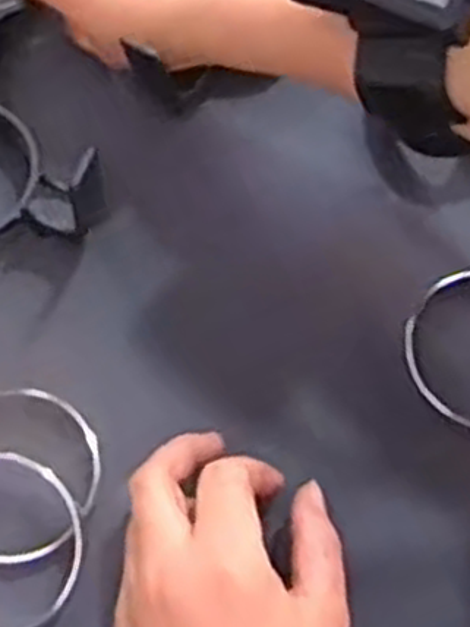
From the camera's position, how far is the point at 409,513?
1.450 ft

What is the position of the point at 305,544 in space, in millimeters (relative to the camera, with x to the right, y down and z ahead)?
(26, 87, 410)

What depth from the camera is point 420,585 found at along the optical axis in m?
0.434

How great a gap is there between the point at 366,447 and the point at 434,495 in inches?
1.29

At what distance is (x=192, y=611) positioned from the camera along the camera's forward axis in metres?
0.378

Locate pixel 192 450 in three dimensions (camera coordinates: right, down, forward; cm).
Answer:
(-1.7, 5.4, 42.5)

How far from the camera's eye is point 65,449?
44.5cm

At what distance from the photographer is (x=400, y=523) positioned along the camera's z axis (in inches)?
17.39

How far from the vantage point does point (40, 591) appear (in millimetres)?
439

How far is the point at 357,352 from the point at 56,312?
0.137 meters

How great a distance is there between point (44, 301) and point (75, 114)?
0.327 ft

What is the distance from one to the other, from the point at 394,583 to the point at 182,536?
9.6cm

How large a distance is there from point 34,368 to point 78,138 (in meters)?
0.118

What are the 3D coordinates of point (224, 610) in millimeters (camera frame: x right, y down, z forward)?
(-4, 102, 375)

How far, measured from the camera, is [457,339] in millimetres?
460

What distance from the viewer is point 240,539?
38.8cm

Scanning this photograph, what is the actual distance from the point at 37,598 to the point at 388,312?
0.623 ft

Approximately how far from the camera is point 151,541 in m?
0.395
